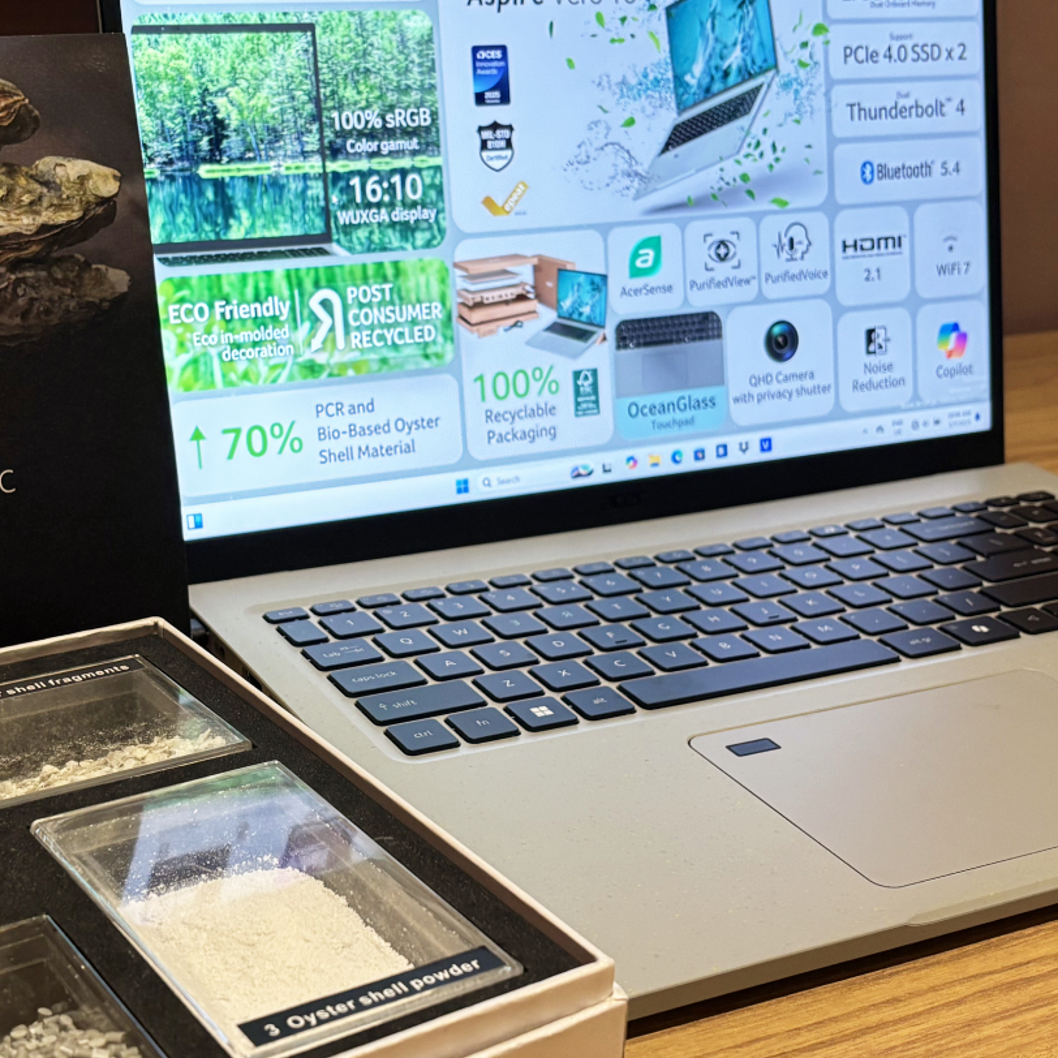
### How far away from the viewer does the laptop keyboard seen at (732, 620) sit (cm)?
The depth is 69.3 cm.

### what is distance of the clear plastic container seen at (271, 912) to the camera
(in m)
Close to 0.501 m.

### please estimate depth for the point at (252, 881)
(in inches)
20.2 in from the camera.

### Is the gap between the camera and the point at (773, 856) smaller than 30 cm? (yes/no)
no

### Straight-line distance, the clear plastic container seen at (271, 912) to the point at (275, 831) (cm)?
Straight line: 3.2 cm.

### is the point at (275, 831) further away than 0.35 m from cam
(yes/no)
yes

